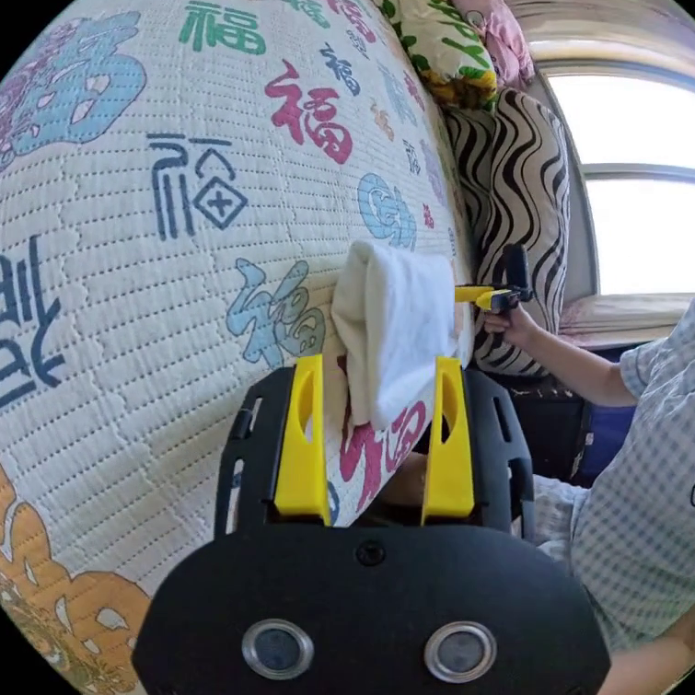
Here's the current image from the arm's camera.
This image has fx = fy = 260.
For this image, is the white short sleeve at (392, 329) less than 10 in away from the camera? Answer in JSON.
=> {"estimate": true}
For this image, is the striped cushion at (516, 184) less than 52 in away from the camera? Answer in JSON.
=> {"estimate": true}
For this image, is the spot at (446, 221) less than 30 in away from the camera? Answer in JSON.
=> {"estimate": true}
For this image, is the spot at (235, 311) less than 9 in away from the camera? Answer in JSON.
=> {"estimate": true}
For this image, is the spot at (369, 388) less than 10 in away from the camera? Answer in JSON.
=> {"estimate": true}
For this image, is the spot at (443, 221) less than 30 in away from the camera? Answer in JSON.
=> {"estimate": true}
